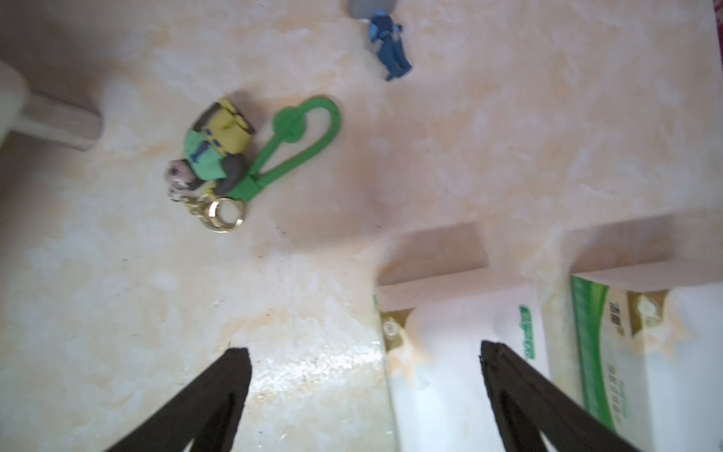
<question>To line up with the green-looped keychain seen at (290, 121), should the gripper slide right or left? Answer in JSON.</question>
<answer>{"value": "left"}</answer>
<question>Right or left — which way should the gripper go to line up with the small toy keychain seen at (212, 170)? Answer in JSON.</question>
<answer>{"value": "left"}</answer>
